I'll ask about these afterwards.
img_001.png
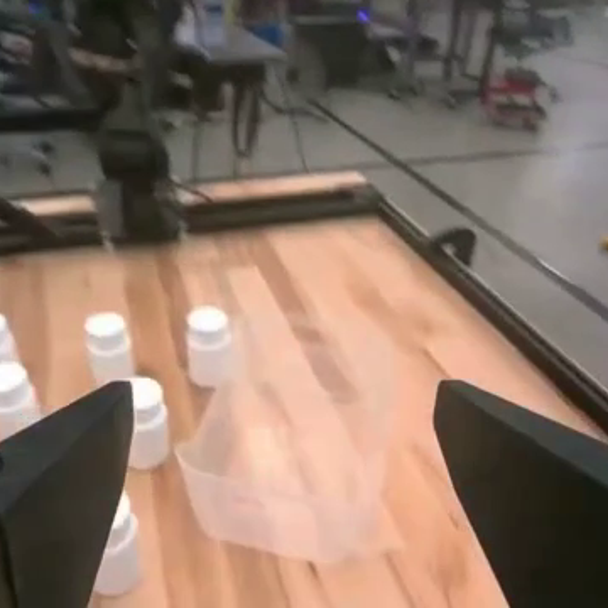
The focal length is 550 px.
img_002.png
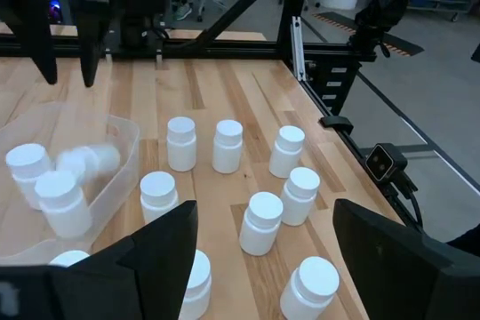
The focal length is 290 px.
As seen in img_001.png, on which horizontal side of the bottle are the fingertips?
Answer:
Right
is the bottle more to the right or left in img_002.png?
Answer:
Right
